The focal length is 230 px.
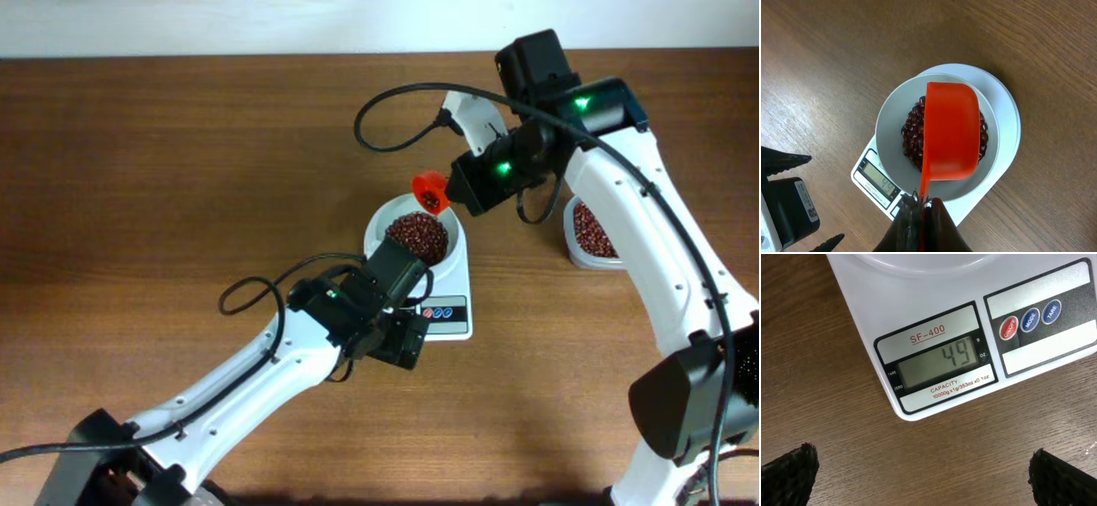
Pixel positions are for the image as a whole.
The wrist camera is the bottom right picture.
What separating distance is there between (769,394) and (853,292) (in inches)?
4.07

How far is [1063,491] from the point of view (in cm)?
7.6

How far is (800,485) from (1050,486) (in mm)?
93

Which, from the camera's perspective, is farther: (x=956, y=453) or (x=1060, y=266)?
(x=956, y=453)

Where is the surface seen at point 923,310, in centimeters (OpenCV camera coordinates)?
(-0.3, -4.3, 14.1)

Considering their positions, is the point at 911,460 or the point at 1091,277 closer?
the point at 1091,277

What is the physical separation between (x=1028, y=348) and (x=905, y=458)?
12.2 cm

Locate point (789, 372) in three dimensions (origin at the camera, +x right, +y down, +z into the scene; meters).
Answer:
(-0.104, -0.006, 0.168)

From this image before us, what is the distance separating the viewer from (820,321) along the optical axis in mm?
163

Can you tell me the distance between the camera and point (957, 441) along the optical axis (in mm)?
179

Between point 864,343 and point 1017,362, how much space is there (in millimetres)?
102

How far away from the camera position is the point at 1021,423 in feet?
0.584

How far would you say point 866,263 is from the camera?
0.438 feet

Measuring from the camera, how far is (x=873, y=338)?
143mm

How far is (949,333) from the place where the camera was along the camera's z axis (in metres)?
0.146

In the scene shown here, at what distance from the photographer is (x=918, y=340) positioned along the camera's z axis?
0.478 ft

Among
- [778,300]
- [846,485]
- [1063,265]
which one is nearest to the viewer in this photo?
[1063,265]

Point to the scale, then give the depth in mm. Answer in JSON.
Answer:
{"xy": [984, 345], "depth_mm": 150}
